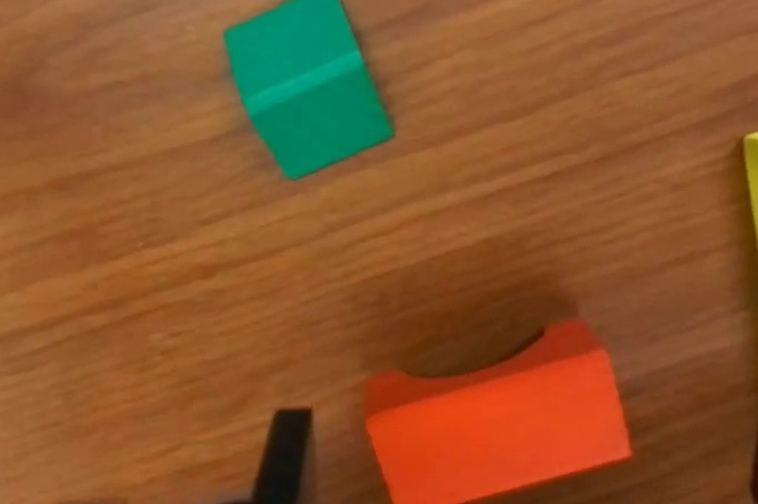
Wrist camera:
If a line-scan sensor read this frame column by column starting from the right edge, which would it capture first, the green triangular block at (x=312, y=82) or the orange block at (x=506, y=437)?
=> the orange block
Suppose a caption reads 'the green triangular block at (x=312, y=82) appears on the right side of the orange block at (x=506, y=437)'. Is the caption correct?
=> no
